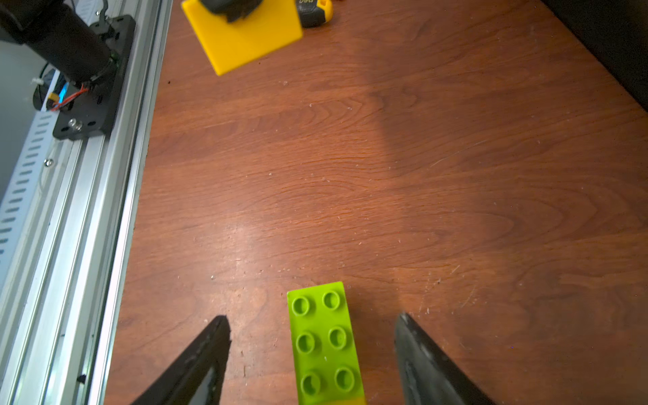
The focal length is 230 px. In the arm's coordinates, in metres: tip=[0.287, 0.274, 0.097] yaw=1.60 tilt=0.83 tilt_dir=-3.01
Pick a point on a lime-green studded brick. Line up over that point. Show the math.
Lime-green studded brick: at (327, 369)
Going straight down, the gripper lands at: (319, 321)
Error right in the image ≈ 0.003 m
Error up in the image ≈ -0.019 m
Image right, in the arm's axes = (cos(yaw), sin(yaw)) = (cos(1.60), sin(1.60)) = (-0.029, 1.000)
Image up, in the arm's axes = (-sin(yaw), cos(yaw)) = (-1.000, -0.029)
Move = error right · image right + error up · image up = 0.003 · (-0.029, 1.000) + (-0.019) · (-1.000, -0.029) = (0.019, 0.004) m
Goal = tip + move = (0.287, 0.274) + (0.019, 0.004) = (0.306, 0.278) m
Length of the move = √(0.019² + 0.004²) = 0.019 m
Already lined up (within 0.02 m)? 0.019 < 0.02, so yes
